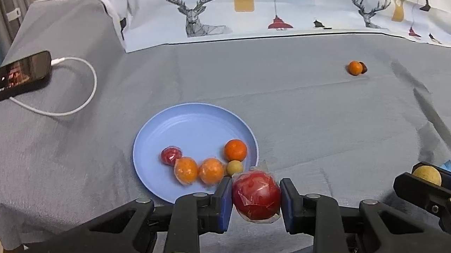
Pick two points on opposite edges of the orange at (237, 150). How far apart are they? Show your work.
True size: about 3.6 cm
Edges: (224, 150), (247, 150)
Size in pixels = 247 - 224 = 23 px
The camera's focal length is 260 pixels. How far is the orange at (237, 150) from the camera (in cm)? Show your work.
Distance = focal length * true size / size in pixels = 260 * 3.6 / 23 = 40.7 cm
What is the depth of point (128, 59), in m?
0.551
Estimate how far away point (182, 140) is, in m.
0.427
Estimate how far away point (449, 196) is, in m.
0.128
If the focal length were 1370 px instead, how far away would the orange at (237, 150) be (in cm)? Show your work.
Distance = focal length * true size / size in pixels = 1370 * 3.6 / 23 = 214.4 cm
